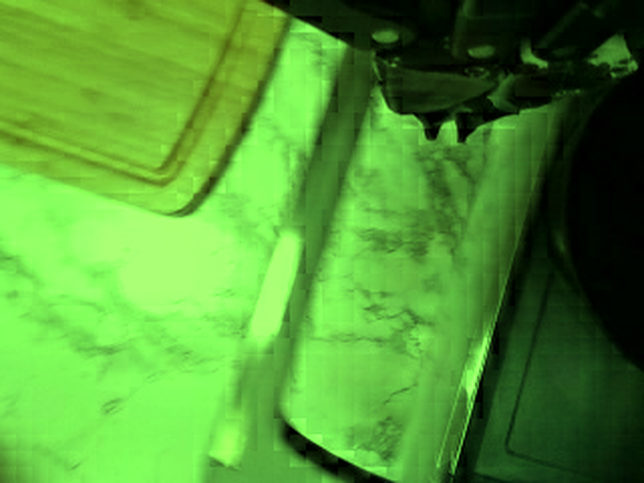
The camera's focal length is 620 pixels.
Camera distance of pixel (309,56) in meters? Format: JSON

{"estimate_m": 0.372}

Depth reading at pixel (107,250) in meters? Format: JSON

{"estimate_m": 0.360}

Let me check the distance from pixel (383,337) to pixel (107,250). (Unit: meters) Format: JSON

{"estimate_m": 0.167}

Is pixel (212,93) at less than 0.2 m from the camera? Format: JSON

{"estimate": false}

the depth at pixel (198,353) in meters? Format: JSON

{"estimate_m": 0.362}

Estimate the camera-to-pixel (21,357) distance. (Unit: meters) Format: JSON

{"estimate_m": 0.356}

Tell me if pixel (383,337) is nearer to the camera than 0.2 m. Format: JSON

{"estimate": false}

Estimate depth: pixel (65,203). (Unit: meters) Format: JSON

{"estimate_m": 0.359}

